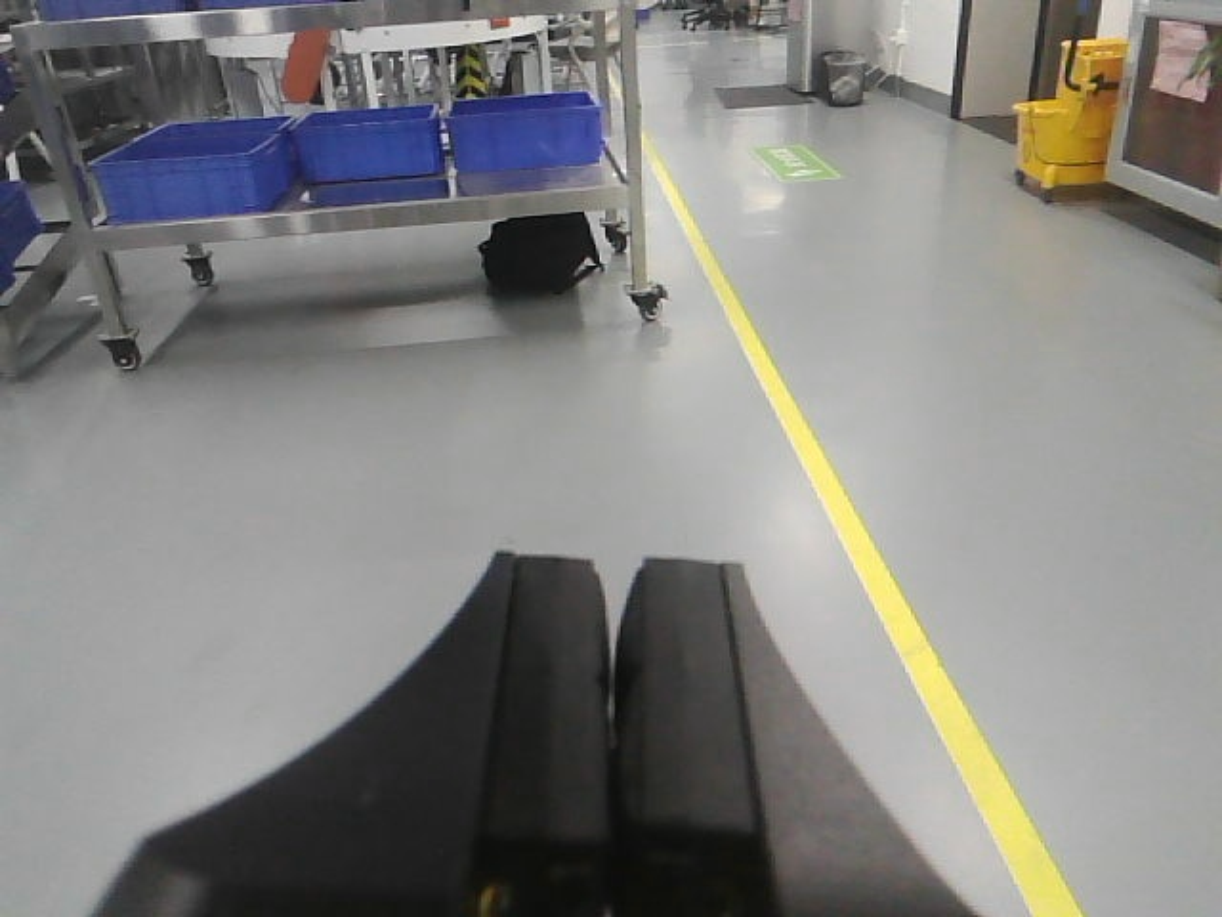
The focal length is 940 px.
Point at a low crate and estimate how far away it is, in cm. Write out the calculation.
Position in the image: (363, 144)
Edge pixels: (296, 149), (440, 139)
Size in the image = sqrt((440 - 296)^2 + (149 - 139)^2) = 144 px
Physical size ≈ 42.0 cm
Distance = focal length * physical size / size in the image = 940 * 42.0 / 144 = 274.2 cm
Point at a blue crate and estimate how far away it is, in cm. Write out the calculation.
Position in the image: (510, 132)
Edge pixels: (450, 137), (601, 127)
Size in the image = sqrt((601 - 450)^2 + (137 - 127)^2) = 151 px
Physical size ≈ 43.9 cm
Distance = focal length * physical size / size in the image = 940 * 43.9 / 151 = 273.3 cm
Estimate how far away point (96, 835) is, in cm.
119.7
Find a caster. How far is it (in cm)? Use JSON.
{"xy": [125, 354], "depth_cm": 252.5}
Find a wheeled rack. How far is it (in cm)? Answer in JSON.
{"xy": [608, 186], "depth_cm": 250.1}
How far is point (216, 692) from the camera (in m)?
1.408
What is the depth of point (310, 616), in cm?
155.7
